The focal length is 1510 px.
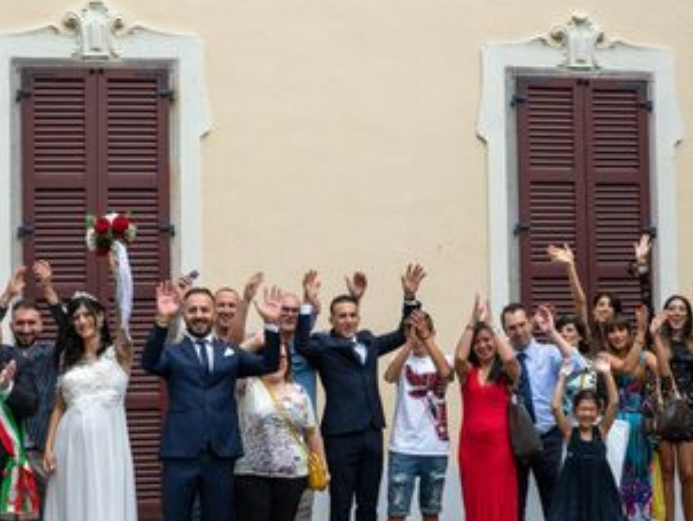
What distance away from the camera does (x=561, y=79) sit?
35.5 feet

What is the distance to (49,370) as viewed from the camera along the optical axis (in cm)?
771

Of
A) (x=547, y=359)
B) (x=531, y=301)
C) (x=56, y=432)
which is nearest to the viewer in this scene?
(x=56, y=432)

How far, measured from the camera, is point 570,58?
10808mm

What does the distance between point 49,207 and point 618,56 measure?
4.16 meters

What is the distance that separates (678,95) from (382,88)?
7.24 ft

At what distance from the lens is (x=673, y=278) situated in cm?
1087

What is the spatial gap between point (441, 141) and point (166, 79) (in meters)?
1.94

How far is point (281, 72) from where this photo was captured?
33.7ft

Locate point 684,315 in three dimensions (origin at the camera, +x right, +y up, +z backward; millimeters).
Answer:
(2072, -340, -9426)

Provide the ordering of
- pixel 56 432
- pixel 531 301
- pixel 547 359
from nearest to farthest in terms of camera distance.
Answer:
pixel 56 432
pixel 547 359
pixel 531 301

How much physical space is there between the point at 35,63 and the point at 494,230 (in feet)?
10.9

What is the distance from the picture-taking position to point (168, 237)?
33.0ft

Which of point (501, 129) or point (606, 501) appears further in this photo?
point (501, 129)

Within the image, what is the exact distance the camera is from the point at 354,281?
27.4 ft

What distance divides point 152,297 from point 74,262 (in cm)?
57

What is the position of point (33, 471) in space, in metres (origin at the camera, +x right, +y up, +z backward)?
(-1.56, -1.05, -7.42)

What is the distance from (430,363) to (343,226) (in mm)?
2022

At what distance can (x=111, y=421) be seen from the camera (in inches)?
295

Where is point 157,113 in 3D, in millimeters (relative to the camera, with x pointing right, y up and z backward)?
(-1270, 985, -10122)

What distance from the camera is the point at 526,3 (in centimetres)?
1080

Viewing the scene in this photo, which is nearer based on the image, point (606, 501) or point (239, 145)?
point (606, 501)
